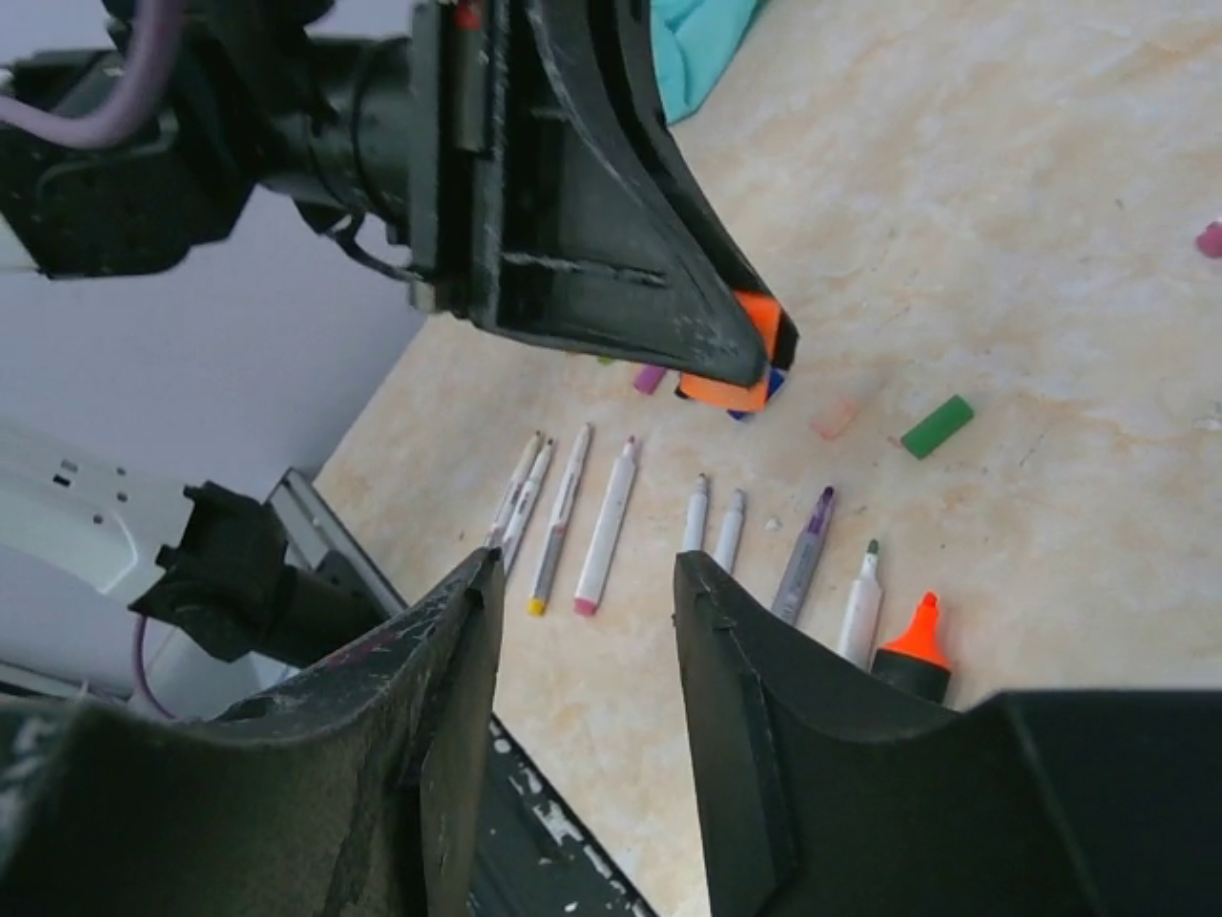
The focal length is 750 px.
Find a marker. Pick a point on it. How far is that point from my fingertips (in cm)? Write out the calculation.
Where the fingertips would meet: pixel (591, 566), depth: about 14.9 cm
Marker: pixel (608, 524), depth: about 42.1 cm
Forward = object depth - fingertip depth = 42.1 - 14.9 = 27.2 cm
Right of the fingertips: about 0.2 cm
Down from the fingertips: about 1.3 cm
Total distance = sqrt(forward^2 + right^2 + down^2) = sqrt(27.2^2 + 0.2^2 + 1.3^2) = 27.2 cm
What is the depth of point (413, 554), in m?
0.554
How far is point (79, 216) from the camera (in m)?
0.253
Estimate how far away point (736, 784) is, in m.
0.080
